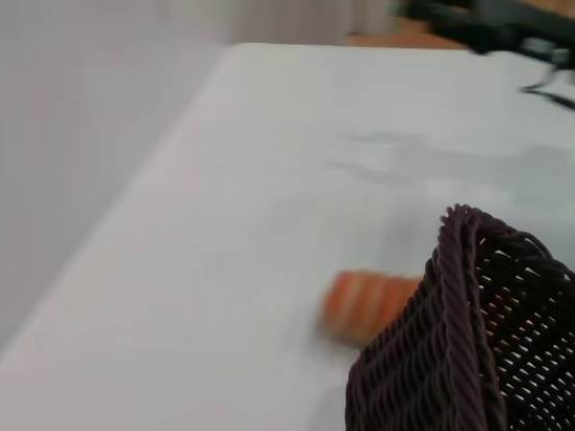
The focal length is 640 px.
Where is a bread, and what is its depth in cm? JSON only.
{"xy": [360, 301], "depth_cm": 55.6}
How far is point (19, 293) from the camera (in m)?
0.598
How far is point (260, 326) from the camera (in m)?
0.598
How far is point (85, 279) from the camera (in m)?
0.653
